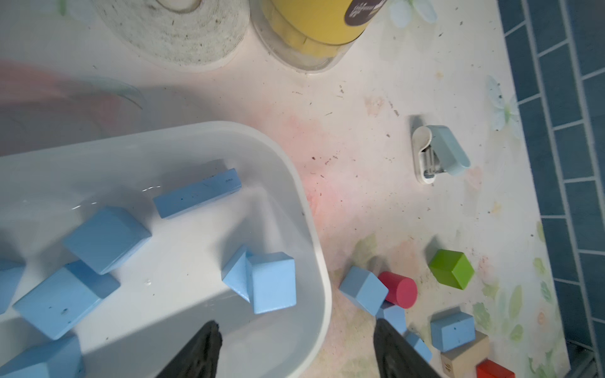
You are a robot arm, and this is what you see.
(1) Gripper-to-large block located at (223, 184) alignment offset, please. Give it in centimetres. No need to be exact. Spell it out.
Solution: Five centimetres to the left, then three centimetres up
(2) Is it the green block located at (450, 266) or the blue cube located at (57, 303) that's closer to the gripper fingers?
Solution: The blue cube
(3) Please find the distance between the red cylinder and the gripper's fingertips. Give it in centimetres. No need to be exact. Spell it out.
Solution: Sixteen centimetres
